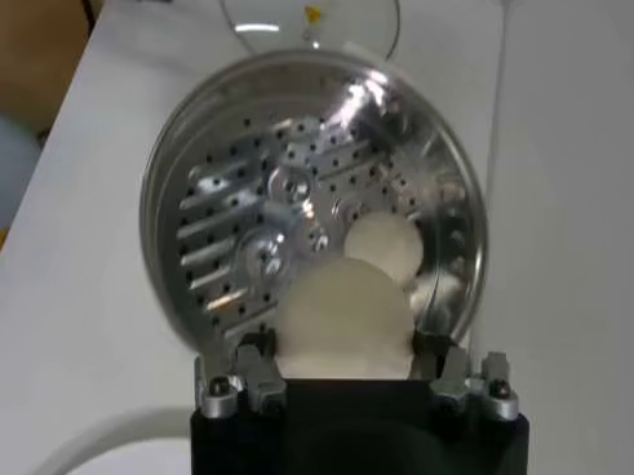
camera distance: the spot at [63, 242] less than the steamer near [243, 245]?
nope
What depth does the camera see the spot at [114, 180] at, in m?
Close to 0.506m.
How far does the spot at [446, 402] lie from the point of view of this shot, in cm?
14.7cm, roughly.
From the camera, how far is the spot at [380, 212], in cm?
Its depth is about 41.8cm.
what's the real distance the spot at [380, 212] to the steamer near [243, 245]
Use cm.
~13.7cm
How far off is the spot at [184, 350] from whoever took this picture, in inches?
Close to 19.3in.
